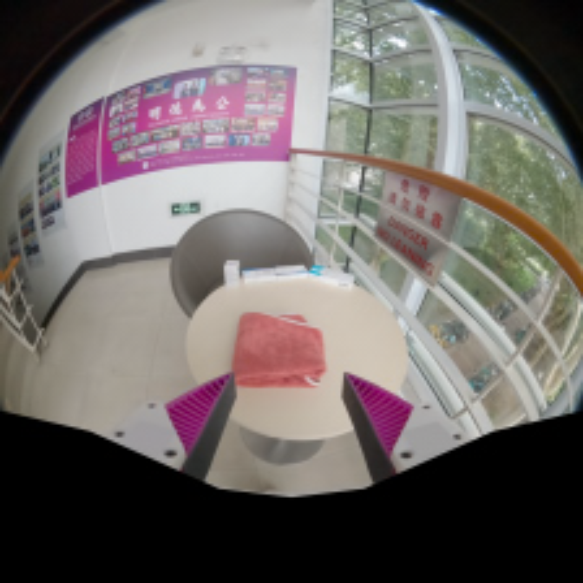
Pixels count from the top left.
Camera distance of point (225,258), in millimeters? 1281 millimeters, roughly.
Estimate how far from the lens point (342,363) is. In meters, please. 0.507 meters, roughly.
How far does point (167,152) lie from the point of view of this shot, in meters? Depth: 1.732 meters.
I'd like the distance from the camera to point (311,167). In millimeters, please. About 2231 millimeters from the camera.
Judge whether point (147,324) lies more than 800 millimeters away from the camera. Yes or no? Yes.
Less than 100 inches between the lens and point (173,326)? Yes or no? Yes.
